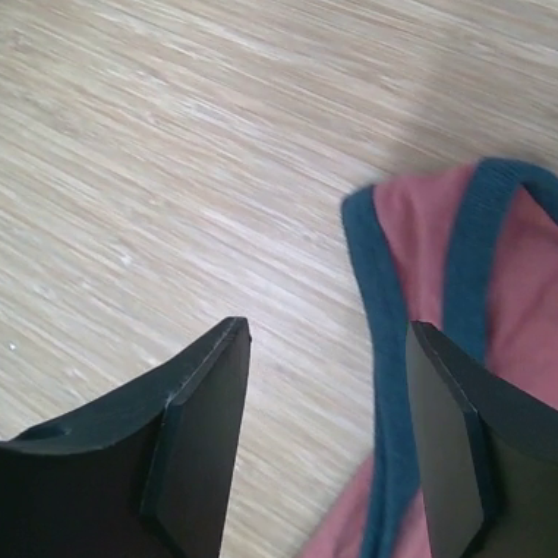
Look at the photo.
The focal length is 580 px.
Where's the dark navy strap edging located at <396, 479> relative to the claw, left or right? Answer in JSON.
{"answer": "right"}

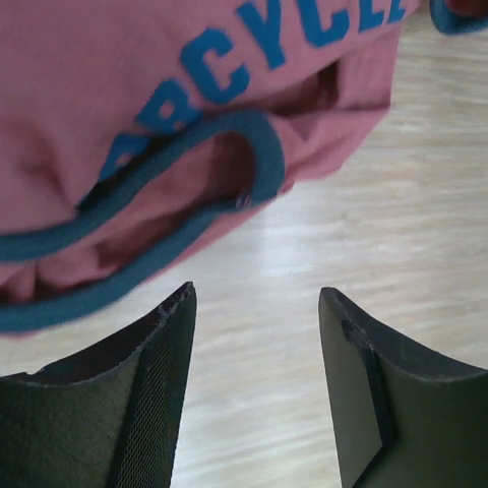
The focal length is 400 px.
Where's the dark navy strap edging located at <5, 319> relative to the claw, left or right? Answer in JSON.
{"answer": "left"}

